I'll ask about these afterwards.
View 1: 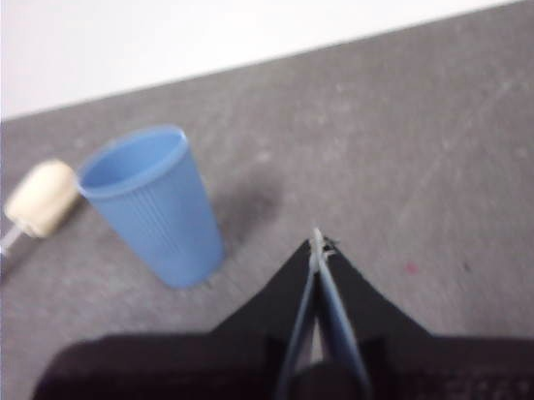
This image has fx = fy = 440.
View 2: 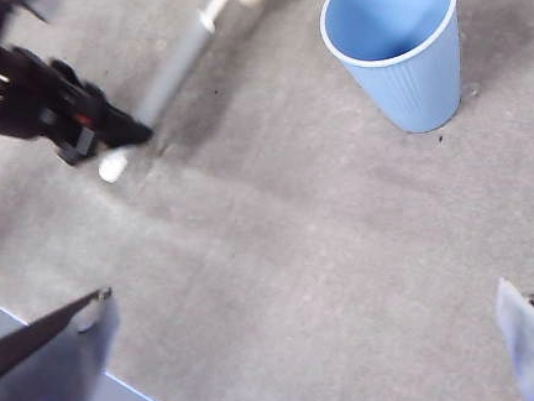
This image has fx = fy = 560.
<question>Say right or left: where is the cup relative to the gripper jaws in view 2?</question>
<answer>Right.</answer>
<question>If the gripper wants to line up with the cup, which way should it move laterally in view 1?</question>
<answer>Left.</answer>
